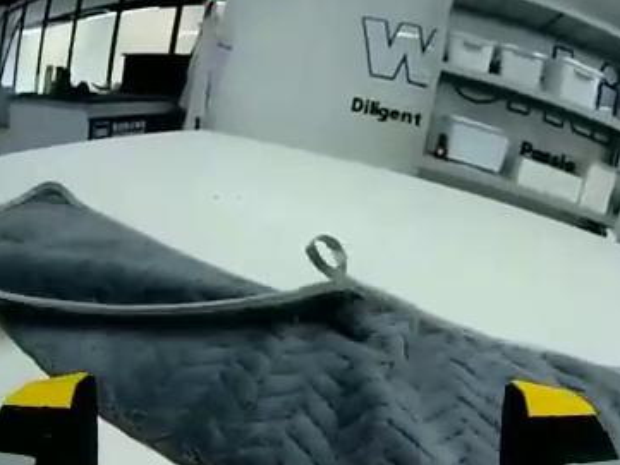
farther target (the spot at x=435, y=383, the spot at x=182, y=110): spot at x=182, y=110
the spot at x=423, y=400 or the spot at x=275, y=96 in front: spot at x=423, y=400
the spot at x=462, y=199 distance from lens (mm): 820
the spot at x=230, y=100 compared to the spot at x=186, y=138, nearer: spot at x=186, y=138
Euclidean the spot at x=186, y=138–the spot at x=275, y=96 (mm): 1813
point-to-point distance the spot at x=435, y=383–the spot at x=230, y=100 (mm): 2780
